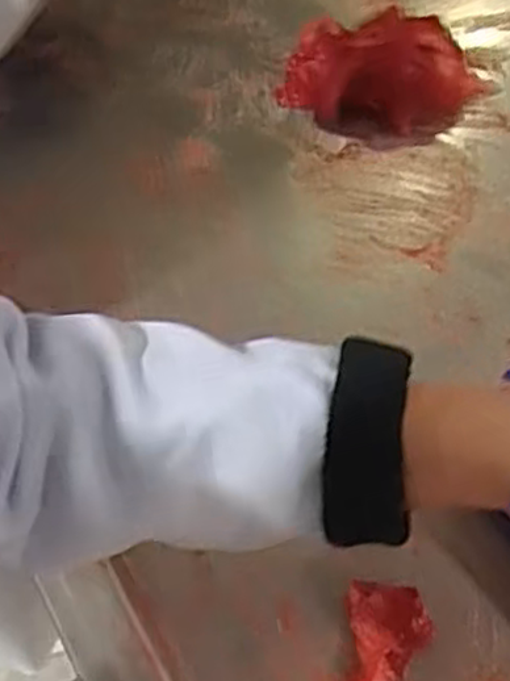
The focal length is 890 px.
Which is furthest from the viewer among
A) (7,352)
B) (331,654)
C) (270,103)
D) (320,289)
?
(270,103)

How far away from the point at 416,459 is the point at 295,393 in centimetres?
5.0

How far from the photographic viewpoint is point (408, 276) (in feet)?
2.087

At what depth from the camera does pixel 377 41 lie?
0.691 metres

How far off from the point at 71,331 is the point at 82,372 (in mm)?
20

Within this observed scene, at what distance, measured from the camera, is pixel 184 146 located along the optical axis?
699 mm

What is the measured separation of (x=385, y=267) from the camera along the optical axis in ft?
2.110

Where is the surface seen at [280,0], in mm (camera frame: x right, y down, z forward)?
(24, -305, 792)

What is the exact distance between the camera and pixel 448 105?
70.5cm

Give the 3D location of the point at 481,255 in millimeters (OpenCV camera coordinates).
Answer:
(169, -63, 645)

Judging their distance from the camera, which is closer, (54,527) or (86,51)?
(54,527)

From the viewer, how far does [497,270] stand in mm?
639

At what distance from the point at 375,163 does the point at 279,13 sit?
0.194m

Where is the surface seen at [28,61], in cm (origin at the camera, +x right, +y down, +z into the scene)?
(-19.0, -23.7, 77.2)

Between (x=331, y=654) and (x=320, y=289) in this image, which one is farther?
(x=320, y=289)

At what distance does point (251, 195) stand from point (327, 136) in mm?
80

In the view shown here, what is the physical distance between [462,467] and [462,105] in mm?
468

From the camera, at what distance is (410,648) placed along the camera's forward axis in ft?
1.637

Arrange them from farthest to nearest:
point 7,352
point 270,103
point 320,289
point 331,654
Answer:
point 270,103
point 320,289
point 331,654
point 7,352

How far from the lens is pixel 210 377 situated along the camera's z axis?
0.335 metres

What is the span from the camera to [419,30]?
2.304 ft

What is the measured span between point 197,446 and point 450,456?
9.1cm

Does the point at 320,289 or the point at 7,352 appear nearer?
the point at 7,352
